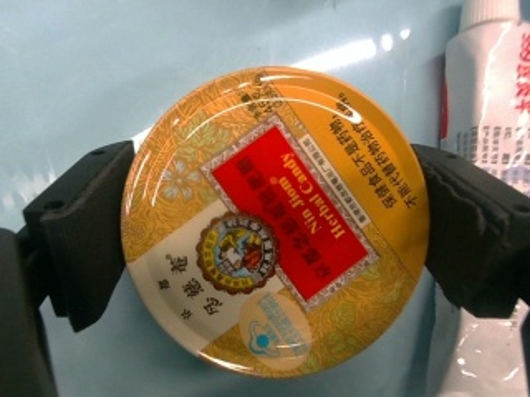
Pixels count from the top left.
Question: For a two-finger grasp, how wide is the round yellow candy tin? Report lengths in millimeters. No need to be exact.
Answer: 63 millimeters.

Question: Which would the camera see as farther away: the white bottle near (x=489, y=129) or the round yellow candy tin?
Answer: The white bottle.

